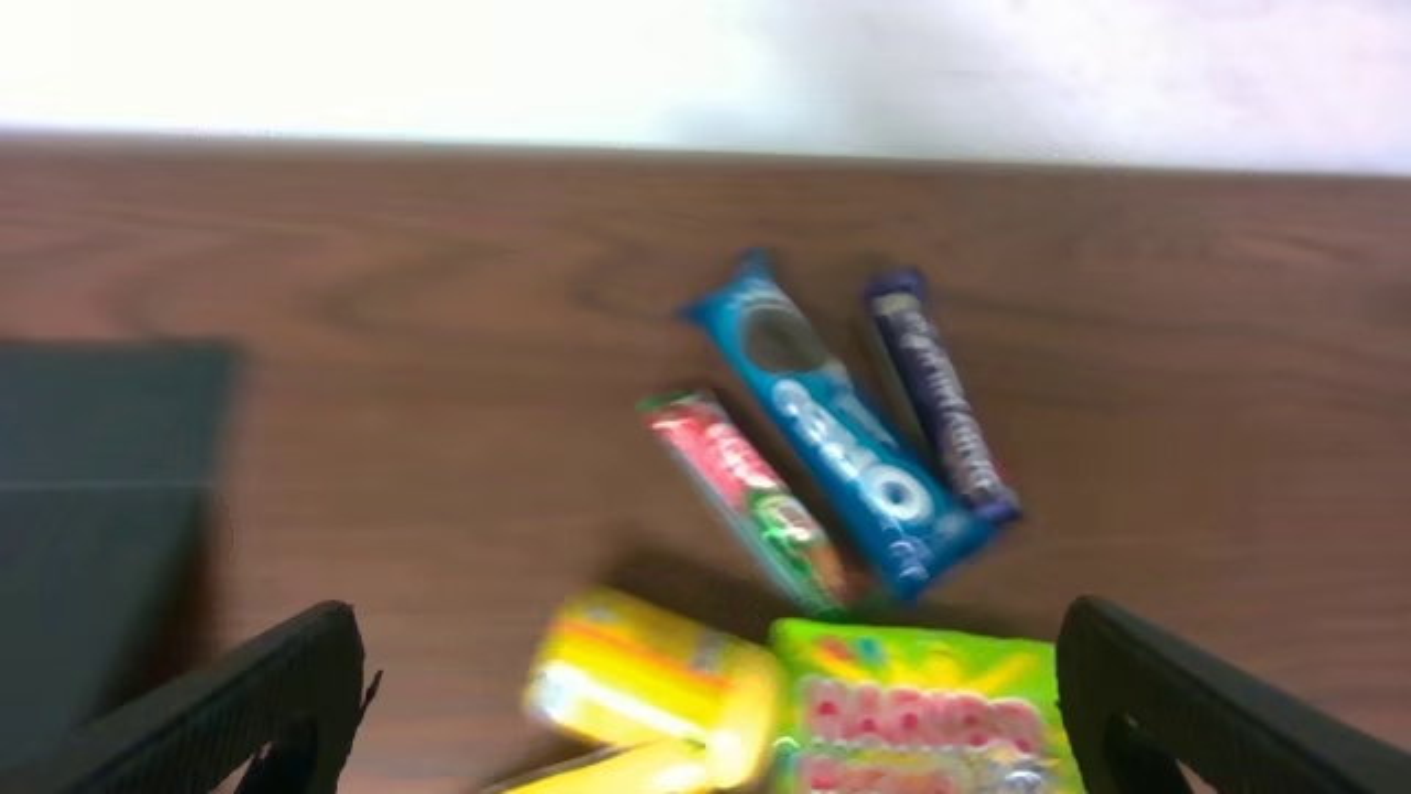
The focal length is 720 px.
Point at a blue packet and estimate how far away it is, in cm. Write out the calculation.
Position in the image: (918, 532)
Opposite edges: (719, 289), (950, 567)
Size in the image = sqrt((950 - 719)**2 + (567 - 289)**2) = 361 px
True size ~ 16.8 cm
Distance = focal length * true size / size in the image = 720 * 16.8 / 361 = 33.5 cm
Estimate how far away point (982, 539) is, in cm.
33.1
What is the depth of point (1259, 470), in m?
0.377
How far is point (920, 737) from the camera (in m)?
0.309
